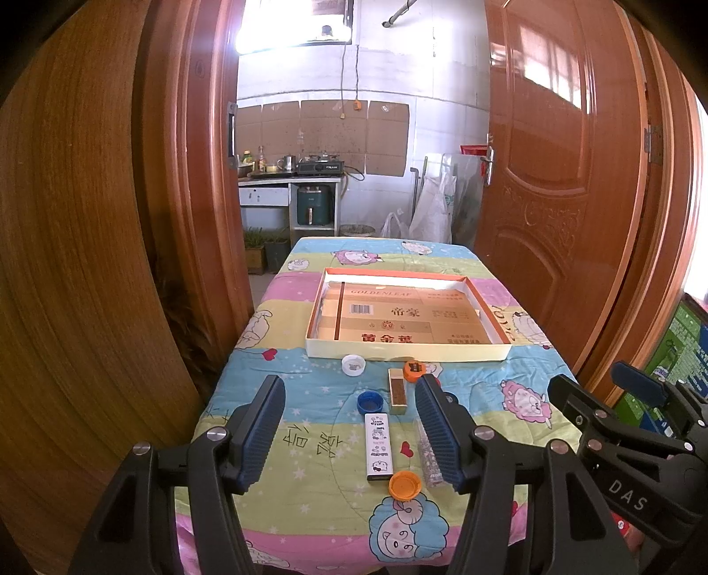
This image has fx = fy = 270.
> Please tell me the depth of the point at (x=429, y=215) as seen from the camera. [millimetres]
Around 1566mm.
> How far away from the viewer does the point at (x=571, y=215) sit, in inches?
The depth is 21.7in.
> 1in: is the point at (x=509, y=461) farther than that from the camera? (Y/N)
Y.
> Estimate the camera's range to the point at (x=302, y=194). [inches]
Approximately 71.0in.
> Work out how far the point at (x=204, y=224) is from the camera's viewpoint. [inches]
It's about 11.4in away.
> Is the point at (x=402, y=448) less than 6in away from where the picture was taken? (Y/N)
N.
